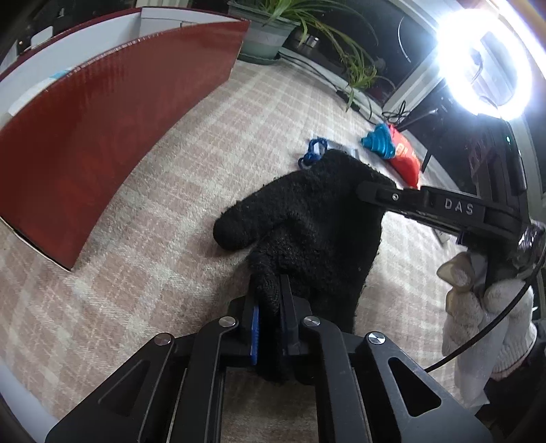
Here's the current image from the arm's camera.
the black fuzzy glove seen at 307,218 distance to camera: 0.159 metres
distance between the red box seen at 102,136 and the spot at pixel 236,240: 0.110 metres
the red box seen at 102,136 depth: 0.081 metres
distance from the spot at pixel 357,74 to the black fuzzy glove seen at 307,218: 0.381 metres
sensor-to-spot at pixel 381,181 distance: 0.170 metres
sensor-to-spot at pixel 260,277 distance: 0.110 metres
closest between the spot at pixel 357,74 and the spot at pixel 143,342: The spot at pixel 143,342
